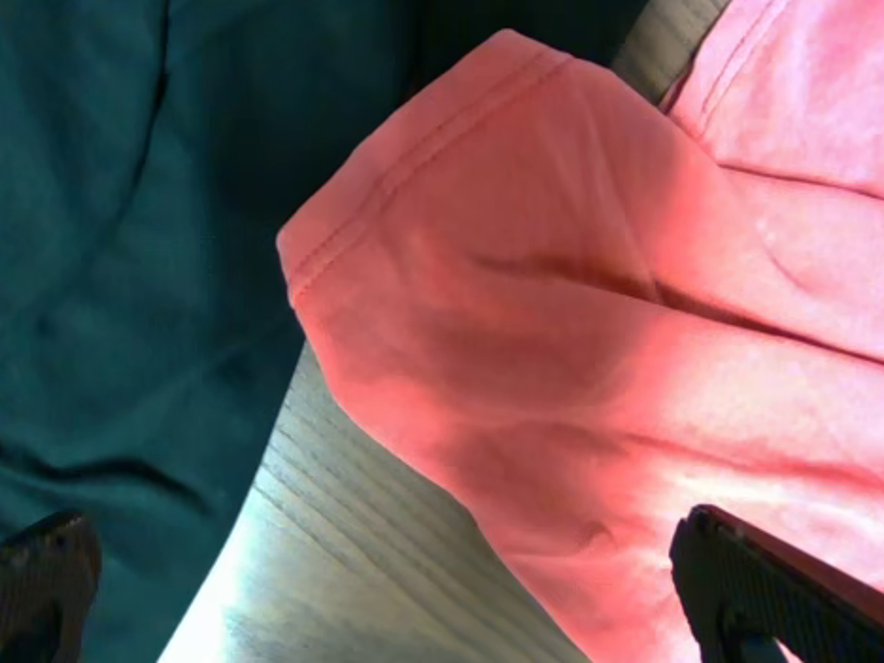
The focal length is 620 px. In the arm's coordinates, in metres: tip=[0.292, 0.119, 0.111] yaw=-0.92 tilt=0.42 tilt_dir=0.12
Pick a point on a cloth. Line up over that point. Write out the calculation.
Cloth: pixel (641, 306)
Going straight down, the gripper lands at: (309, 386)
Gap right in the picture: about 0.125 m
Gap up in the picture: about 0.028 m
Picture right, in the arm's axes = (cos(yaw), sin(yaw)) = (cos(-0.92), sin(-0.92)) = (0.606, -0.796)
Picture up, in the arm's axes = (-sin(yaw), cos(yaw)) = (0.796, 0.606)
Move = gap right * picture right + gap up * picture up = 0.125 * (0.606, -0.796) + 0.028 * (0.796, 0.606) = (0.098, -0.083) m
Target = tip + move = (0.292, 0.119) + (0.098, -0.083) = (0.390, 0.036) m
Length of the move = sqrt(0.098^2 + (-0.083)^2) = 0.128 m
Lined up already (within 0.02 m)? 0.128 >= 0.02, so no
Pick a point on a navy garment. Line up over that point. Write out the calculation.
Navy garment: pixel (63, 144)
Going straight down, the gripper lands at: (309, 386)
Gap right in the picture: about -0.072 m
Gap up in the picture: about 0.077 m
Picture right, in the arm's axes = (cos(yaw), sin(yaw)) = (cos(-0.92), sin(-0.92)) = (0.606, -0.796)
Picture up, in the arm's axes = (-sin(yaw), cos(yaw)) = (0.796, 0.606)
Move = gap right * picture right + gap up * picture up = -0.072 * (0.606, -0.796) + 0.077 * (0.796, 0.606) = (0.018, 0.104) m
Target = tip + move = (0.292, 0.119) + (0.018, 0.104) = (0.310, 0.223) m
Length of the move = sqrt(0.018^2 + 0.104^2) = 0.106 m
Lined up already (within 0.02 m)? 0.106 >= 0.02, so no
